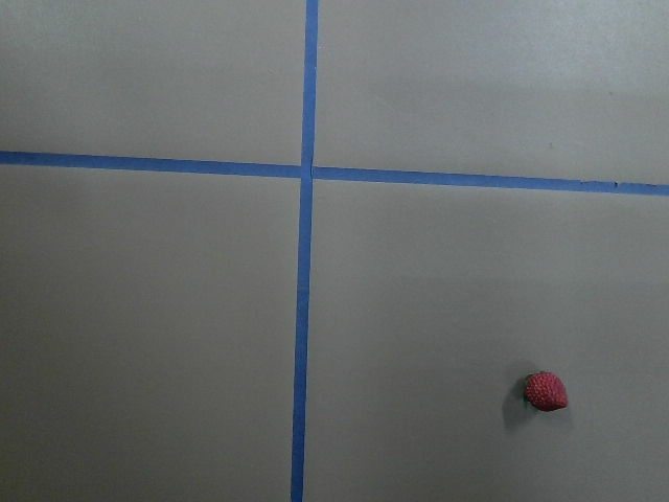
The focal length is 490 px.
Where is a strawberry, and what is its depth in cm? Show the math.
Pixel: (545, 389)
Edge pixels: (525, 396), (564, 386)
Apparent size = sqrt((564 - 525)^2 + (396 - 386)^2) = 40 px
Physical size ≈ 3.0 cm
Depth = focal length * physical size / apparent size = 490 * 3.0 / 40 = 36.8 cm
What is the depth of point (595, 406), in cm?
41.3
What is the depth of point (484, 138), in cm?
40.4
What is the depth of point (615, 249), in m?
0.415
